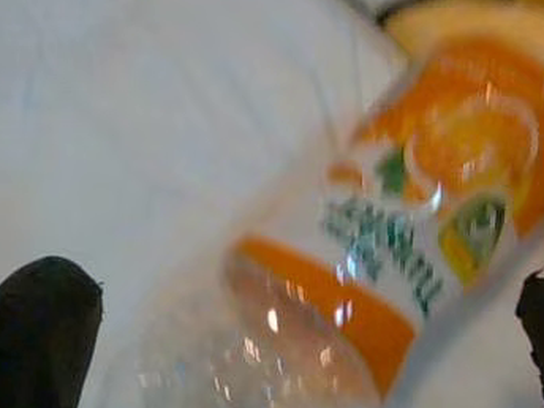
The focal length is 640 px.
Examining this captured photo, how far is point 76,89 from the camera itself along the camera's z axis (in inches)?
9.46

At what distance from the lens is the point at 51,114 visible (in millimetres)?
234

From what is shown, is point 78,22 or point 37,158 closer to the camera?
point 37,158

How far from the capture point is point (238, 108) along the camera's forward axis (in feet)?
0.768

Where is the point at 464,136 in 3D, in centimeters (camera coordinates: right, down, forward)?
(4.8, -1.7, 16.5)

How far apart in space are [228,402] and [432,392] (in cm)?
5.8

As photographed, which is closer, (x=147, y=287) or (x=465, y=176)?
(x=465, y=176)

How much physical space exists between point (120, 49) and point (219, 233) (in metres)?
0.093

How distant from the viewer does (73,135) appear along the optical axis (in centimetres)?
22.9

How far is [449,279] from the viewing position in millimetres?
151

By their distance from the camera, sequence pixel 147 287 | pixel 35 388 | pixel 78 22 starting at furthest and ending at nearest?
pixel 78 22 > pixel 147 287 > pixel 35 388

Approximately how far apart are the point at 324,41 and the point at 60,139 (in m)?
0.104

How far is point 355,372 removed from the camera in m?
0.143

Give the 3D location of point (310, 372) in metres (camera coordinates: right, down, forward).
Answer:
(0.008, 0.037, 0.143)

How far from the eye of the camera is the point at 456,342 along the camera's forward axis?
0.186 meters

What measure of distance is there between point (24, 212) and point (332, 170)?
104 mm

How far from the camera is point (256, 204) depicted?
211 mm
